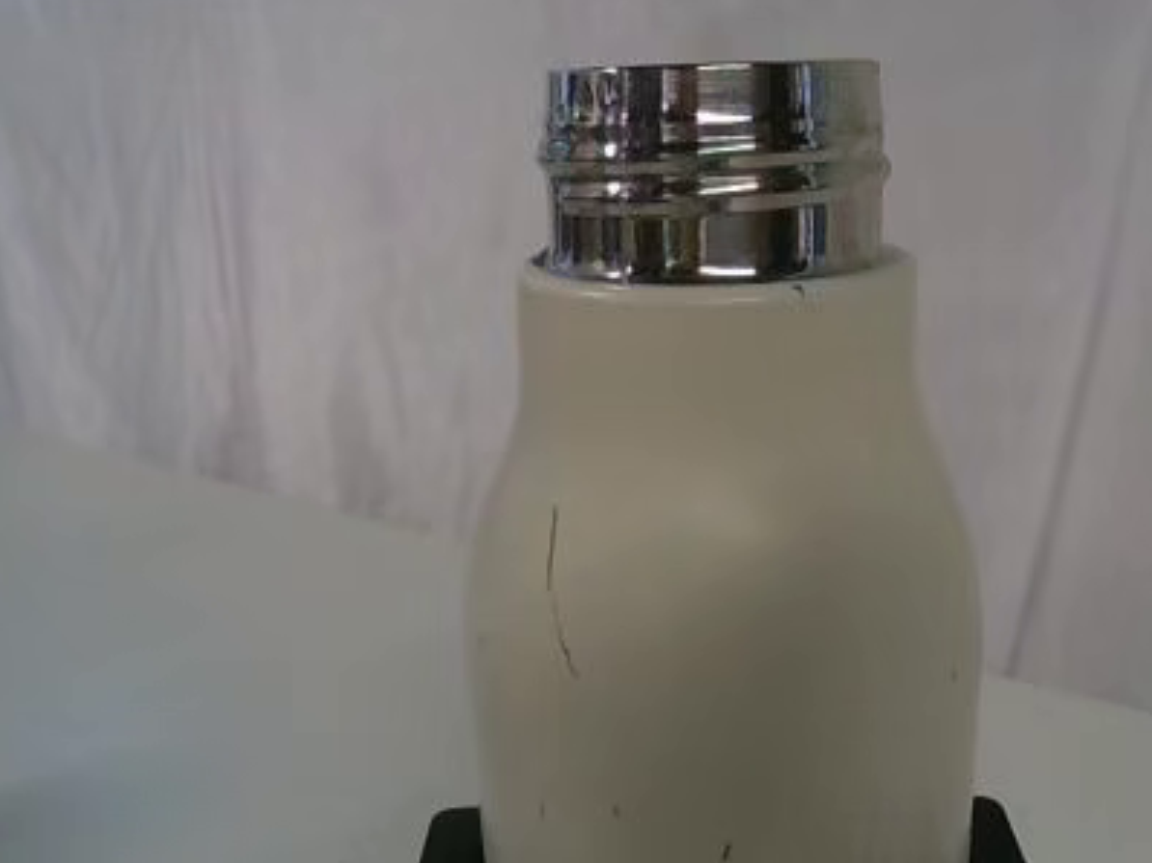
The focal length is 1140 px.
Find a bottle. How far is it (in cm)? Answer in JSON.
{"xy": [725, 595], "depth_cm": 11.9}
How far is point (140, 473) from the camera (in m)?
0.74
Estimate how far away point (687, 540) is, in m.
0.12
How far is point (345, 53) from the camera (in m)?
0.62
